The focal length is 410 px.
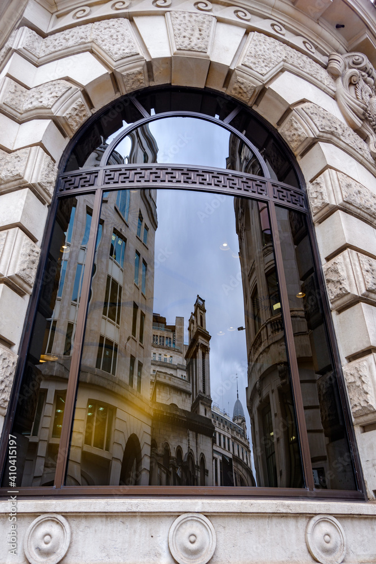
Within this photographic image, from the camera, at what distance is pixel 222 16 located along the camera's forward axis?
23.3 ft

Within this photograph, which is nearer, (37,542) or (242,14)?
(37,542)

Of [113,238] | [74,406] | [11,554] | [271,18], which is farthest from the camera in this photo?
[271,18]

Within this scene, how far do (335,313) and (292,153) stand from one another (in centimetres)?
282

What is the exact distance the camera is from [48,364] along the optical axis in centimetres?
497

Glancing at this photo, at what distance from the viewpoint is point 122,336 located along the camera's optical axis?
225 inches

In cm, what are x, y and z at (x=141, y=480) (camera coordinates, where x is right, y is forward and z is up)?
(-52, 457, -221)

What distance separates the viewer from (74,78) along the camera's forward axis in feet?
20.7

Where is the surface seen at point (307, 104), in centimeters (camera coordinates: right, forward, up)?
(189, 651, 281)

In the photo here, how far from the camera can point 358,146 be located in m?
6.57

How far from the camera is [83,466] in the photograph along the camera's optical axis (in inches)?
179

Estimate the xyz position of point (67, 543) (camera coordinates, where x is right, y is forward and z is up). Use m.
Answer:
(-0.99, 3.39, -2.16)

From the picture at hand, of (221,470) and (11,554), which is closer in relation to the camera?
(11,554)

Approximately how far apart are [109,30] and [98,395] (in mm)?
5816

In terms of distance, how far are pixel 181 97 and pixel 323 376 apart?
5.19m

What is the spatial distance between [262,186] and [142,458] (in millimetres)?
4086

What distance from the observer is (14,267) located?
4652 mm

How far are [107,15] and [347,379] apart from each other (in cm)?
688

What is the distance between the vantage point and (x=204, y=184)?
19.6ft

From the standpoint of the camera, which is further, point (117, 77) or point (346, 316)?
point (117, 77)

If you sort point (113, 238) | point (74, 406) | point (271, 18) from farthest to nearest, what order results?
point (271, 18) > point (113, 238) > point (74, 406)

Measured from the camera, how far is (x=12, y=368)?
433 cm

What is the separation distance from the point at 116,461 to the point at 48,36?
22.3ft
